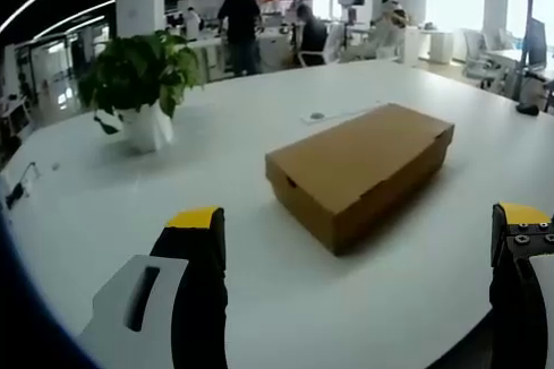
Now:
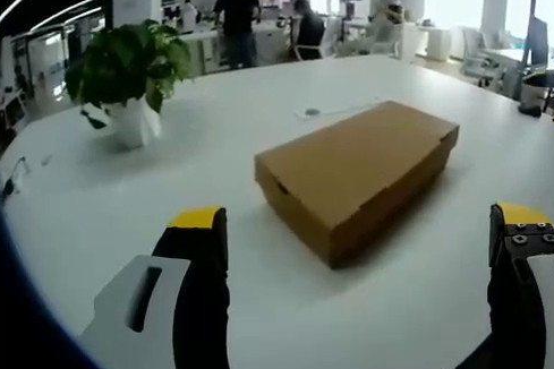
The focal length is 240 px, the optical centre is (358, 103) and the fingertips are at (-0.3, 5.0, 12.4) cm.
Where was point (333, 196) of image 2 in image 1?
[337, 187]
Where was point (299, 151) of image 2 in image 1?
[305, 150]
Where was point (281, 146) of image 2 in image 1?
[289, 146]
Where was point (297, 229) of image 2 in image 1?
[303, 219]
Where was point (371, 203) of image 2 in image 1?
[369, 193]
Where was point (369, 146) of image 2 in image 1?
[370, 145]
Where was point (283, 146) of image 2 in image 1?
[291, 146]
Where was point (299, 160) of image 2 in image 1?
[306, 157]
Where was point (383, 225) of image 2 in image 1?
[380, 217]
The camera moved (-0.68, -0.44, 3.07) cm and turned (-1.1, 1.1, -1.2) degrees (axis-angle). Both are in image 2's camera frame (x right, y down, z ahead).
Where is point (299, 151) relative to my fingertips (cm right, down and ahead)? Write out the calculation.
Same point in image 1: (305, 150)
Lens distortion: small
With the camera's turn undone = (305, 150) rotated by (1.1, -1.1, 1.2) degrees = (299, 144)
Parallax in y = 144 − 151 = -7 px, too small to triangulate
Depth ≈ 30.6 cm
Right of the camera ≈ -7.8 cm
Down from the camera ≈ 6.3 cm
Offset = (right, down, depth) − fingertips = (-7.8, 6.3, 30.6) − (-0.3, 5.0, 12.4) = (-7.5, 1.3, 18.2) cm
Between the fingers? no
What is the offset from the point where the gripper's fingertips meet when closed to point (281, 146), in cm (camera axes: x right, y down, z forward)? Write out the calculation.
Same point in image 1: (289, 146)
Lens distortion: small
With the camera's turn undone = (289, 146) rotated by (1.1, -1.1, 1.2) degrees = (283, 140)
Parallax in y = 140 − 146 = -6 px, too small to triangulate
Depth ≈ 31.1 cm
Right of the camera ≈ -10.5 cm
Down from the camera ≈ 5.9 cm
Offset = (right, down, depth) − fingertips = (-10.5, 5.9, 31.1) − (-0.3, 5.0, 12.4) = (-10.2, 0.9, 18.7) cm
Between the fingers? no
